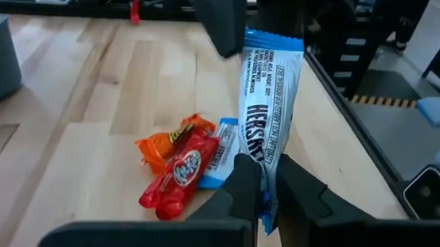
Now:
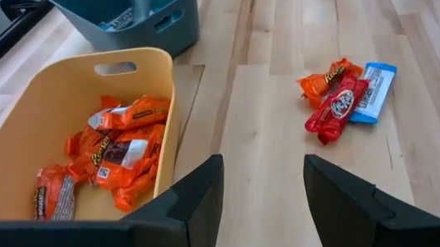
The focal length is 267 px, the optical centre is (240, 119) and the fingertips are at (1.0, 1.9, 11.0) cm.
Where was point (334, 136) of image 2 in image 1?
[176, 210]
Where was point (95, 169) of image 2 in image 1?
out of view
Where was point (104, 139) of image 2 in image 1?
out of view
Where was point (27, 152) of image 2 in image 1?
out of view
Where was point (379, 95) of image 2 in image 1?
[231, 153]
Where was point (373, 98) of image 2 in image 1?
[224, 157]
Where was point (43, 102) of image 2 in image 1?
out of view
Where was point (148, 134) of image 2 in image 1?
out of view
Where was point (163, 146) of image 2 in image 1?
out of view
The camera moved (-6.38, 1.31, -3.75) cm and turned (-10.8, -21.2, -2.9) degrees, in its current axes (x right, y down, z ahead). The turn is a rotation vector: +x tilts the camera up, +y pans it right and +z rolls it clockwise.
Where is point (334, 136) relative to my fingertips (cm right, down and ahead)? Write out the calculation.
Match in image 1: (176, 210)
Lens distortion: small
Without the rotation = (176, 210) rotated by (10.8, 21.2, 2.9) degrees = (274, 154)
Shift in x = 274 - 334 = -60 px
Pixels from centre = 274 - 240 = 34 px
Depth = (focal length * move right - pixels from centre * move ahead) / shift = (267 * (-6.38) - 34 * (-3.75)) / (-60) = (-1703.46 - (-127.5)) / (-60) = -1575.96 / (-60) = 26.3 cm
Right of the camera = (x - centre x) * depth / focal length = (334 - 240) * 26.3 / 267 = 9.3 cm
Down from the camera = (y - centre y) * depth / focal length = (136 - 119) * 26.3 / 267 = 1.7 cm
Offset = (right, down, depth) - fingertips = (9.3, 1.7, 26.3) - (1.0, 1.9, 11.0) = (8.3, -0.2, 15.3) cm
Between the fingers? no
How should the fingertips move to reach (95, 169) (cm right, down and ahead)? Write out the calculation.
Match in image 1: out of view, so can't triangulate
Depth ~ 25.5 cm
Right of the camera ~ -14.0 cm
Down from the camera ~ 4.9 cm
Offset = (right, down, depth) - fingertips = (-14.0, 4.9, 25.5) - (1.0, 1.9, 11.0) = (-15.0, 3.0, 14.5) cm
Between the fingers? no
